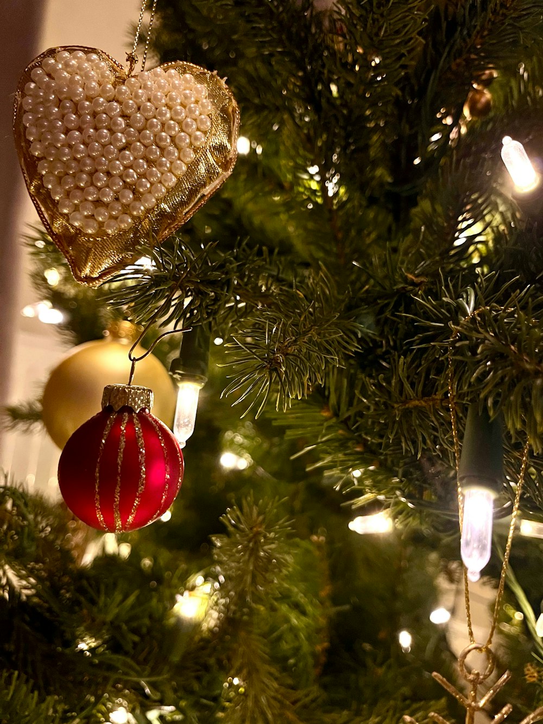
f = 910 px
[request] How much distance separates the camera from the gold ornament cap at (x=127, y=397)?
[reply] That's 22.7 centimetres.
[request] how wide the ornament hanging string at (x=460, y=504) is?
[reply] 1.4 centimetres or so.
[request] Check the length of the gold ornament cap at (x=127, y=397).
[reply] It measures roughly 1.2 centimetres.
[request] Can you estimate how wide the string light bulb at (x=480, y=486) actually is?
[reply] Around 0.9 centimetres across.
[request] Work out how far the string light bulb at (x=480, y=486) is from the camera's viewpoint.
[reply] It's roughly 19.6 centimetres from the lens.
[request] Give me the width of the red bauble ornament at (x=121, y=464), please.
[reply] 3.0 centimetres
